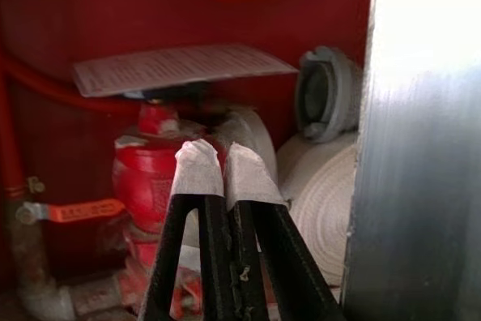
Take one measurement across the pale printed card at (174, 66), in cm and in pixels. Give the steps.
Physical size ≈ 20.2 cm
Opposite edges: (75, 79), (272, 55)
Apparent size = √((272 - 75)² + (79 - 55)²) = 198 px
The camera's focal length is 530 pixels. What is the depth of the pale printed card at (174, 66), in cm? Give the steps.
Distance from the camera = focal length × physical size / apparent size = 530 × 20.2 / 198 = 54.1 cm
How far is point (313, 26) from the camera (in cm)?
64.0
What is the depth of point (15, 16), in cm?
54.6
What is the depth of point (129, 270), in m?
0.60
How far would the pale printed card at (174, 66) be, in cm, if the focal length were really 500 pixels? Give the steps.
Distance from the camera = focal length × physical size / apparent size = 500 × 20.2 / 198 = 51.0 cm
